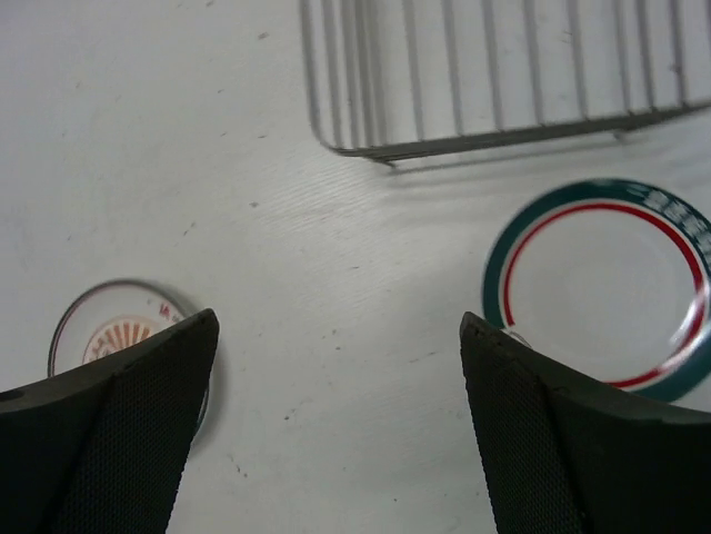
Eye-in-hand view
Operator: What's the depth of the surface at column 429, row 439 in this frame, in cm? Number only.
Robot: 36.9
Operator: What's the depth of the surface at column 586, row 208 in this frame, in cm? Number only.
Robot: 34.1
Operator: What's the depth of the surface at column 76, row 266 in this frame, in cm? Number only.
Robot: 44.8
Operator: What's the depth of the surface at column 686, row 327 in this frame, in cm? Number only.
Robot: 32.5
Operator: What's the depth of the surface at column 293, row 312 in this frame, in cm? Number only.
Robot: 39.5
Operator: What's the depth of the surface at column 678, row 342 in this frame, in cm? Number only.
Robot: 32.6
